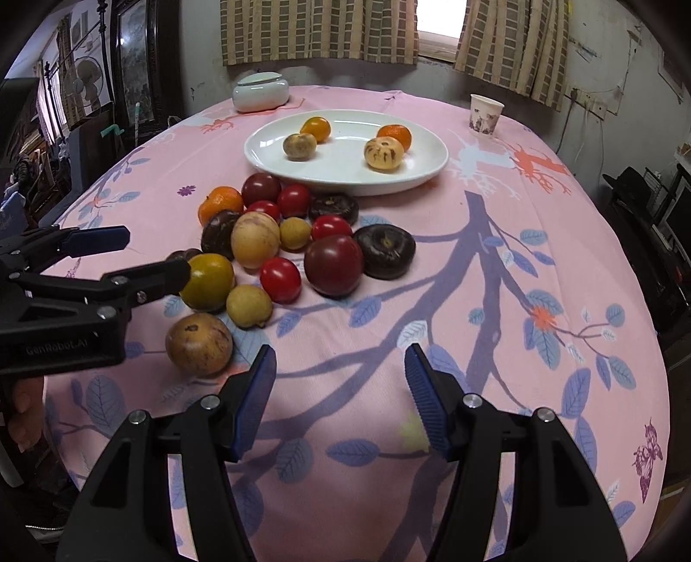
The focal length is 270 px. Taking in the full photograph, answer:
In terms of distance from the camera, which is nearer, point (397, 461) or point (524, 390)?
point (397, 461)

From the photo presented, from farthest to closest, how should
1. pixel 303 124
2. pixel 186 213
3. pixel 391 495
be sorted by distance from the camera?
pixel 303 124 → pixel 186 213 → pixel 391 495

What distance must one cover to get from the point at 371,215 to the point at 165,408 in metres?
0.229

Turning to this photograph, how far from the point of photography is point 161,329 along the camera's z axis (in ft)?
0.523

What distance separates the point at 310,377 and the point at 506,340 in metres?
0.137

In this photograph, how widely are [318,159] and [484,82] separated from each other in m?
1.030

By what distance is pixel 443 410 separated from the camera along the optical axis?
74 mm

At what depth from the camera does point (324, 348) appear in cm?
15.8

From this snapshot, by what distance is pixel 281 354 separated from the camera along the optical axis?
6.11 inches

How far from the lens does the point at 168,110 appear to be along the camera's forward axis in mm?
1019

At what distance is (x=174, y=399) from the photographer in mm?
128

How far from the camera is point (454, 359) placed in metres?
0.153

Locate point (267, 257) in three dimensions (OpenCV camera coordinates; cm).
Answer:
(-5.4, -1.8, 18.6)

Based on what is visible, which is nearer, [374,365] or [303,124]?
[374,365]

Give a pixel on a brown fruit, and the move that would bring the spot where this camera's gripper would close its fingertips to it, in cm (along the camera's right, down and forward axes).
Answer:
(199, 344), offset (-7.8, -0.3, -0.3)

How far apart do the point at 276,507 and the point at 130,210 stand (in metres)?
0.359

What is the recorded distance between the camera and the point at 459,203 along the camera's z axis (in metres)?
0.264

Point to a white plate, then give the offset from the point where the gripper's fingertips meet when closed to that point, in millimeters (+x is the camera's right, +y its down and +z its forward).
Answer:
[346,171], offset (4, -165, 158)

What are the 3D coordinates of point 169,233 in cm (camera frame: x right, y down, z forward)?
(-17.6, -5.0, 22.6)
